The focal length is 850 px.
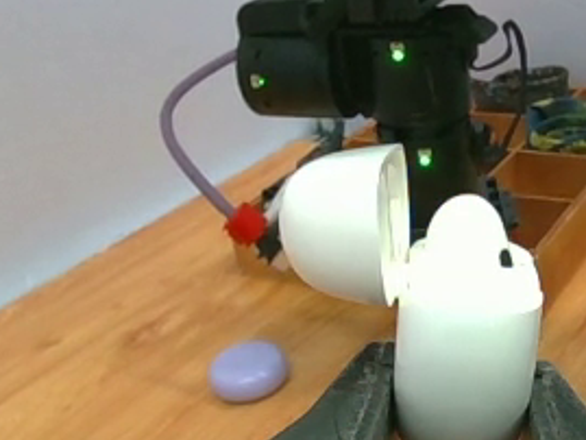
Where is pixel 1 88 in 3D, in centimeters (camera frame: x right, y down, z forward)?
(-23.1, -10.6, 75.3)

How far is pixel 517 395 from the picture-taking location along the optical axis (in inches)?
4.41

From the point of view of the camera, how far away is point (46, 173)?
0.80 metres

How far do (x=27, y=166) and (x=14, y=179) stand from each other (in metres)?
0.02

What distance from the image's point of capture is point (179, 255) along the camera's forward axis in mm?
762

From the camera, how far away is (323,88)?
0.47 meters

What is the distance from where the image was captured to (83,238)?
830mm

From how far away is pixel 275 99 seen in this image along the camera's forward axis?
488 millimetres

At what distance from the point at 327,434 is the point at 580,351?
44.6 cm

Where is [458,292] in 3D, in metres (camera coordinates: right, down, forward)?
(0.022, 0.010, 0.110)

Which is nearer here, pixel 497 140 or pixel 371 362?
pixel 371 362

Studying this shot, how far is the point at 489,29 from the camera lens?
46.0 cm

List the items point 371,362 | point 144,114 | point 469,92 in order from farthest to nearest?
point 144,114
point 469,92
point 371,362

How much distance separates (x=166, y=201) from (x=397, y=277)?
789 mm

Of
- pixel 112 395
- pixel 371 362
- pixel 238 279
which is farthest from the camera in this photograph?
pixel 238 279

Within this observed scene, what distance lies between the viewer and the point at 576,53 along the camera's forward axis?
0.82 meters

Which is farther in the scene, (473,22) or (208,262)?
(208,262)

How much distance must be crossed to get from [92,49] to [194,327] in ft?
1.01

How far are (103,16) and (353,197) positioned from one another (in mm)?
744

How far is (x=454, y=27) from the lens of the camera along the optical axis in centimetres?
44.1

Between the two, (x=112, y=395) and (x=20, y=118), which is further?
(x=20, y=118)

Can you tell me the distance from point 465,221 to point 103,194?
73.9 cm

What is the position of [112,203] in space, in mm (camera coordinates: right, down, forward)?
(-165, -14, 850)
